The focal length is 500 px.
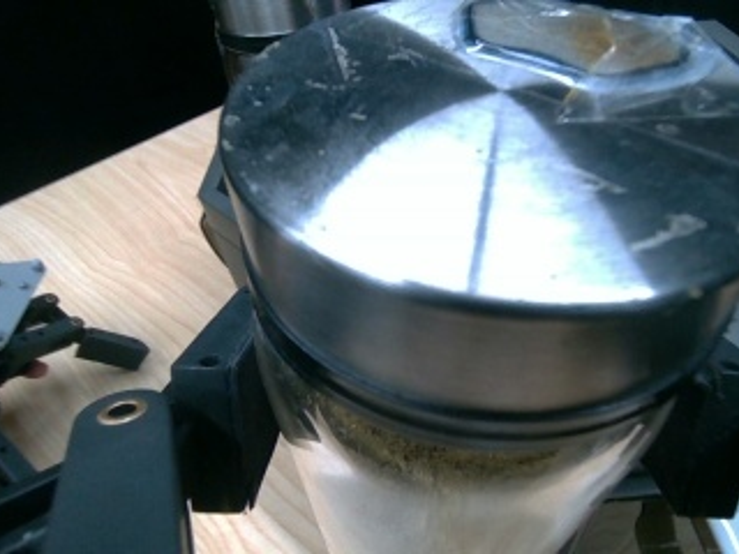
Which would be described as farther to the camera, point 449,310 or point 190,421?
point 190,421

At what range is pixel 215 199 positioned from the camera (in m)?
0.236

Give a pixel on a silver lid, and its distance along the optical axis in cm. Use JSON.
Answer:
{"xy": [513, 197], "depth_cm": 4.9}

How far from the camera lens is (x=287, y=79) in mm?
62

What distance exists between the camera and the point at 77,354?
327 mm

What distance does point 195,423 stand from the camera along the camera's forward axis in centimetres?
7.3

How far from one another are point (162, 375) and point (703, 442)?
13.22 inches

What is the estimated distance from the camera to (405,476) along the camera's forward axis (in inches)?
2.37

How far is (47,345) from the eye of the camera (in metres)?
0.306

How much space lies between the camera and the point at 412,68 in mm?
63

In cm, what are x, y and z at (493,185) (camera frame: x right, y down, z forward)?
(1.2, -0.9, 5.0)

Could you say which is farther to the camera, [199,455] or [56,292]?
[56,292]

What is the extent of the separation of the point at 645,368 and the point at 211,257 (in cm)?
41.8

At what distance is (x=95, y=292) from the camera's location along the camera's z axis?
412 millimetres

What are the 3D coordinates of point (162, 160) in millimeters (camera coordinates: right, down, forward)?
(-224, -127, 559)

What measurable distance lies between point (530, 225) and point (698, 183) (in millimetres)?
20

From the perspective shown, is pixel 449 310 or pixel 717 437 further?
pixel 717 437

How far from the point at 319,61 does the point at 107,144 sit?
0.830m
